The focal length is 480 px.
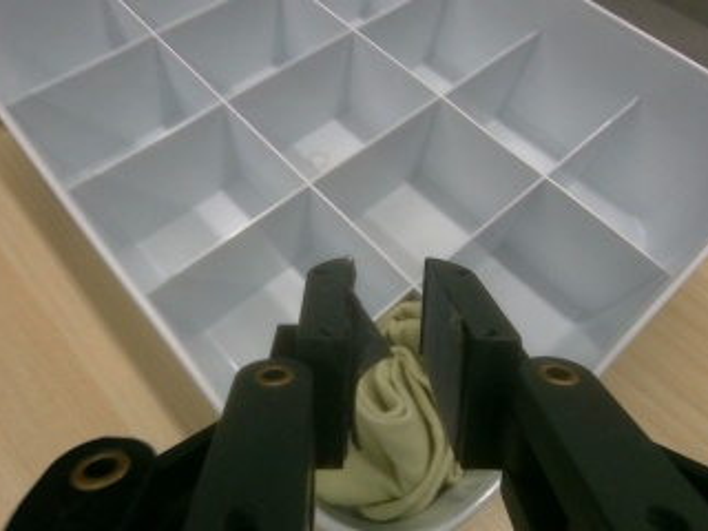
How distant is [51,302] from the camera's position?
0.230 metres

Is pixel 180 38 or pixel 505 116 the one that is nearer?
pixel 180 38

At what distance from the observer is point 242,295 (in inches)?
8.90

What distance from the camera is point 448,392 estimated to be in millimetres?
83

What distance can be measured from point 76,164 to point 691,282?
330 mm

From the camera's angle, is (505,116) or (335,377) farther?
(505,116)

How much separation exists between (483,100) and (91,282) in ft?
0.745

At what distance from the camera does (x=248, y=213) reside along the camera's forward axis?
0.256 meters

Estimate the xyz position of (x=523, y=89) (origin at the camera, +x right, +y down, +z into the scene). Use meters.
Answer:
(0.097, -0.101, 0.276)

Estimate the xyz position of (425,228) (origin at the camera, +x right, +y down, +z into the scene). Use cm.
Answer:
(3.8, -1.9, 25.9)

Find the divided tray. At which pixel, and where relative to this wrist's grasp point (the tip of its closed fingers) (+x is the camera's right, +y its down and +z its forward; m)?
[651,76], offset (0.133, -0.097, 0.114)

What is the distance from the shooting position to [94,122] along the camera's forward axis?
0.247 meters

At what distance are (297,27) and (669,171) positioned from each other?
21.4 centimetres

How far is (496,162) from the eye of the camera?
0.748ft

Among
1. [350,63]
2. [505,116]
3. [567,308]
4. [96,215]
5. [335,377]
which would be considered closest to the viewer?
[335,377]

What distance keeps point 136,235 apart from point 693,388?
277 mm

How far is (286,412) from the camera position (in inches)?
2.44

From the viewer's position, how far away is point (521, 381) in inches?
2.74
